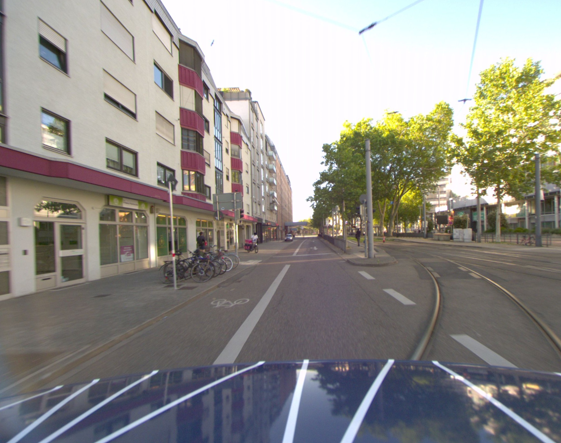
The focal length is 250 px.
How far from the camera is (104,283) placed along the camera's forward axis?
33.4ft

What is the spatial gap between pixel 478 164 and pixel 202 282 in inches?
831

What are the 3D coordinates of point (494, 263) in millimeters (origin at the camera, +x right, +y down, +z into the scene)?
(11403, 2214, 12074)

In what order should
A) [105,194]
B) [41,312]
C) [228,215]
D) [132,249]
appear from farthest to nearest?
[228,215]
[132,249]
[105,194]
[41,312]

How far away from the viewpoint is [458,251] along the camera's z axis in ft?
65.0

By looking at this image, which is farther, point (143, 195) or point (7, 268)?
point (143, 195)

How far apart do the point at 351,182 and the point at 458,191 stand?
60536mm

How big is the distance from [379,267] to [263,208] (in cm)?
3655

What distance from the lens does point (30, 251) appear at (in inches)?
320

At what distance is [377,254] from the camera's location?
18.0 m

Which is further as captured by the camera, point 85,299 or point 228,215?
point 228,215

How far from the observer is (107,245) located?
541 inches

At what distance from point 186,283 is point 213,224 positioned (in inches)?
521

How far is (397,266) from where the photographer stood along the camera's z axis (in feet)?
39.3

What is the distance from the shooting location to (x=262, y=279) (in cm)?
986

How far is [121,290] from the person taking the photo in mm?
8598

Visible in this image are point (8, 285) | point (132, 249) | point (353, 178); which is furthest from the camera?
point (353, 178)

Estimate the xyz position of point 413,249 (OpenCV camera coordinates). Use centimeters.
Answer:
(1291, 271, 2276)

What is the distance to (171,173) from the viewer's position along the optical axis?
16357mm

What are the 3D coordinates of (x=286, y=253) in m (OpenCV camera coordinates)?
(0.63, 2.88, 22.17)

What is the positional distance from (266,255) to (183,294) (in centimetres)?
1306

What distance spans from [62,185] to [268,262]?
10.4 metres

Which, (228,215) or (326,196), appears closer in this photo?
(326,196)
